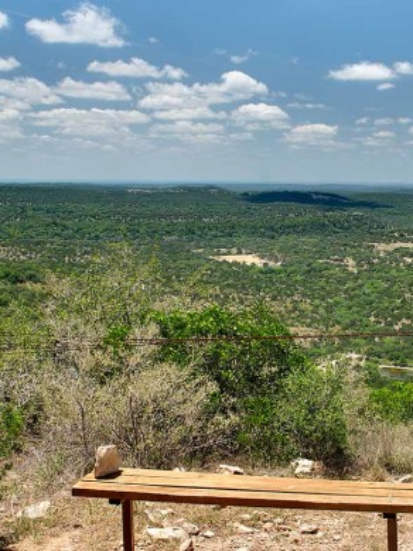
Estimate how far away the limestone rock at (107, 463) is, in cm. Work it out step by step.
Edges: (107, 444), (107, 477)
True span: about 19.5 cm
Apparent span = 477 - 444 = 33 px
Focal length: about 670 px
Depth = focal length * true span / apparent span = 670 * 19.5 / 33 = 395.9 cm
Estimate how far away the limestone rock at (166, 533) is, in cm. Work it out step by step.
Edges: (145, 532), (187, 533)
True span: about 29.9 cm
Apparent span = sqrt((187 - 145)^2 + (533 - 532)^2) = 42 px
Depth = focal length * true span / apparent span = 670 * 29.9 / 42 = 477.0 cm
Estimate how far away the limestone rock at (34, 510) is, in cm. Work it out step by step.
Edges: (17, 516), (51, 504)
True span: about 27.4 cm
Apparent span = sqrt((51 - 17)^2 + (516 - 504)^2) = 36 px
Depth = focal length * true span / apparent span = 670 * 27.4 / 36 = 509.9 cm
